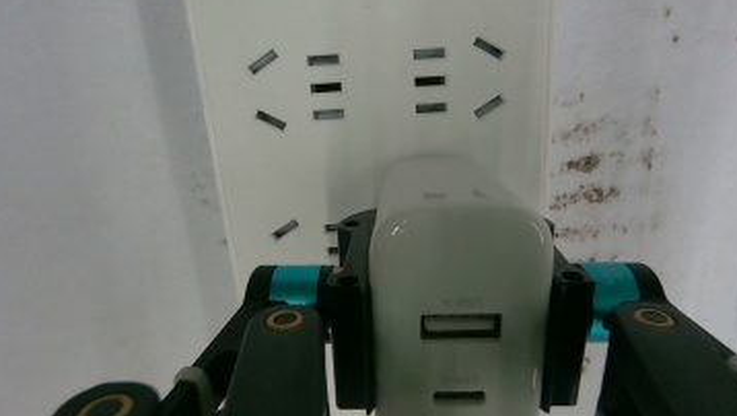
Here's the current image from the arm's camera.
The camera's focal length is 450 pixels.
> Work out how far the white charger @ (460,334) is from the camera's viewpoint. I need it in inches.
About 3.0 inches.
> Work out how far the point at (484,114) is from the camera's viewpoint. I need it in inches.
About 4.3 inches.
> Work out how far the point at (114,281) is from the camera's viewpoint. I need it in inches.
About 6.2 inches.
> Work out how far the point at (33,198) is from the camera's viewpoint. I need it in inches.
About 5.9 inches.
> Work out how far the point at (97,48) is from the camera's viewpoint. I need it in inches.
About 5.4 inches.
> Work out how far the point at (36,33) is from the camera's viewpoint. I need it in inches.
About 5.3 inches.
